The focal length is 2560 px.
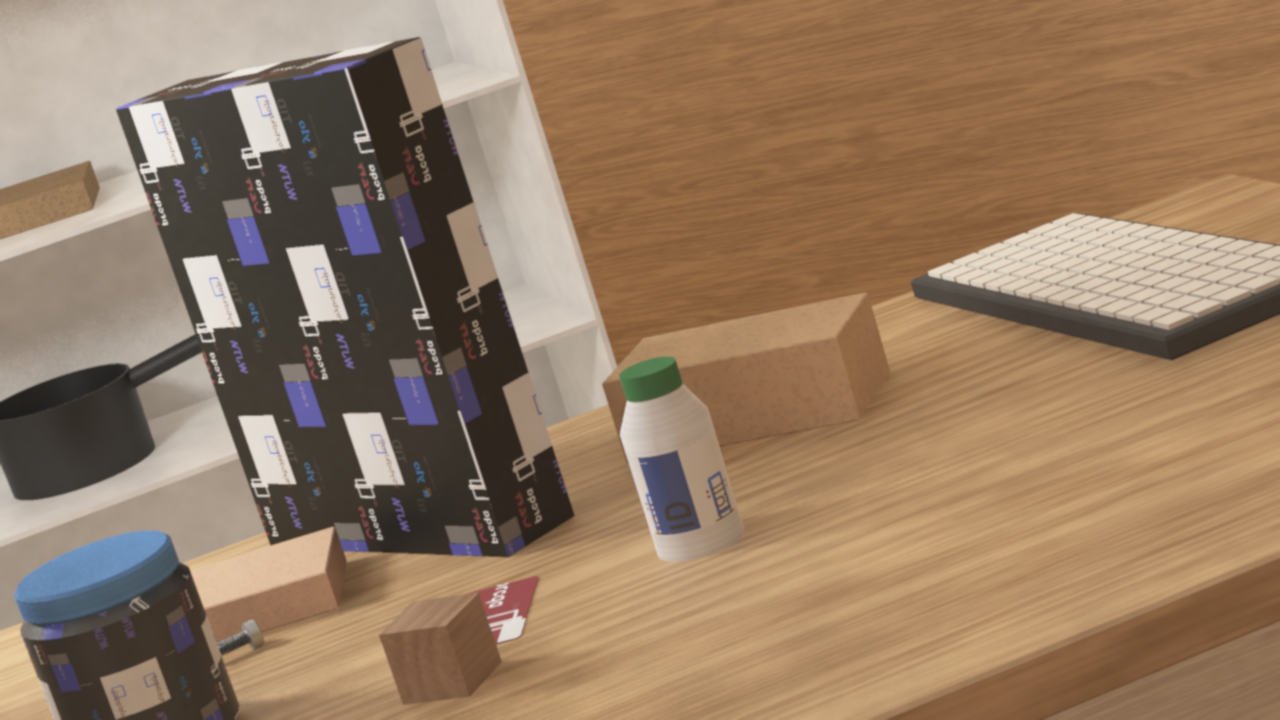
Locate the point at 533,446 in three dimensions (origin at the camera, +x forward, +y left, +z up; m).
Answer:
(1.410, 0.059, -0.048)

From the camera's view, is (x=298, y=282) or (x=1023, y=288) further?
(x=1023, y=288)

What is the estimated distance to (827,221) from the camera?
4.387 metres

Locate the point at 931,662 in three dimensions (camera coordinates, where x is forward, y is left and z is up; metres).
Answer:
(1.089, -0.124, -0.128)

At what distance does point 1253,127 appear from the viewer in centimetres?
400.0

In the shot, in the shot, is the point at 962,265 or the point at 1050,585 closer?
the point at 1050,585

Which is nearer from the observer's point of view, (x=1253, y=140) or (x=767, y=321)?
(x=767, y=321)

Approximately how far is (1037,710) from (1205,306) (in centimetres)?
39.8

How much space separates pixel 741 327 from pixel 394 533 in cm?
23.8

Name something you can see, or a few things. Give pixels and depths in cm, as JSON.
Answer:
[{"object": "box", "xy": [773, 368], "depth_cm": 145.0}]

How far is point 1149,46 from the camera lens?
158.53 inches

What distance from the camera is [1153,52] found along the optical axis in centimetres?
402.7

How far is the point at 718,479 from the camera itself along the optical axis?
4.273ft

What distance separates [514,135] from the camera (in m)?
2.895

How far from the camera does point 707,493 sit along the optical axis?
1298mm

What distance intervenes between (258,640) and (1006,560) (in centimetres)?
42.3

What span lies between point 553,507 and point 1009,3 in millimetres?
2834

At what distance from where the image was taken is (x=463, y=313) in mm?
1378
